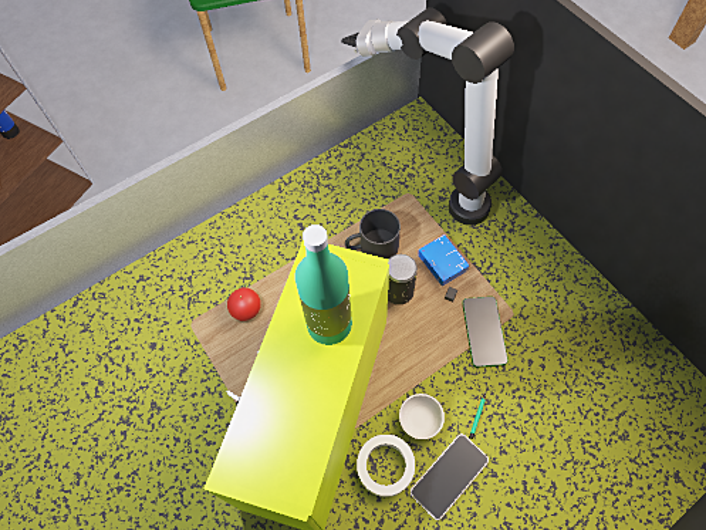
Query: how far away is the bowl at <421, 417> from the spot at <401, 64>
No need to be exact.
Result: Roughly 3 feet.
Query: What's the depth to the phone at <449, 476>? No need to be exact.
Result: Roughly 4 feet.
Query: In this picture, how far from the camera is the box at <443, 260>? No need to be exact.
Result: Roughly 5 feet.
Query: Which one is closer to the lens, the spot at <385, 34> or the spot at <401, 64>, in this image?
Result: The spot at <385, 34>.
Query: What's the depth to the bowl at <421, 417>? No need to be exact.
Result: Roughly 4 feet.
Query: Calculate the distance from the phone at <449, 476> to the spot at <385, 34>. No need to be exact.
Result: Roughly 3 feet.
